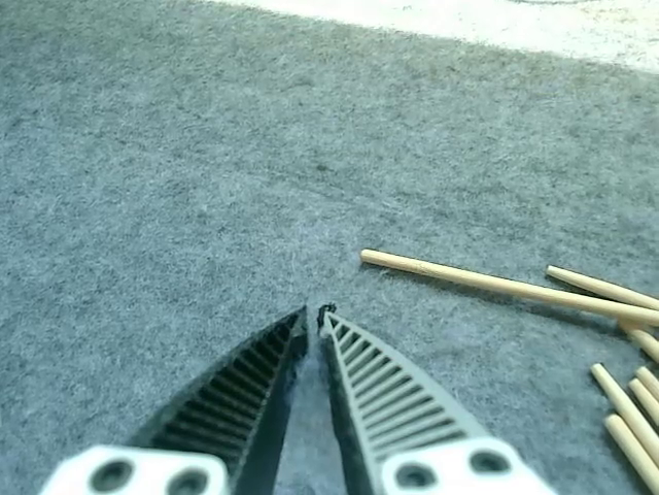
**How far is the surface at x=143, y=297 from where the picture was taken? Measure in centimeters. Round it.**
21 centimeters

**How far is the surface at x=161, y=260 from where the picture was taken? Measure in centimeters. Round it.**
22 centimeters

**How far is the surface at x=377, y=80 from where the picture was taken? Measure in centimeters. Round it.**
26 centimeters

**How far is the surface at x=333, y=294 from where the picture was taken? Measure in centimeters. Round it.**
20 centimeters

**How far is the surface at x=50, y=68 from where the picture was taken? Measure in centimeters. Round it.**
31 centimeters

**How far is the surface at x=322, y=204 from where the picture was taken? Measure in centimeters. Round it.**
22 centimeters

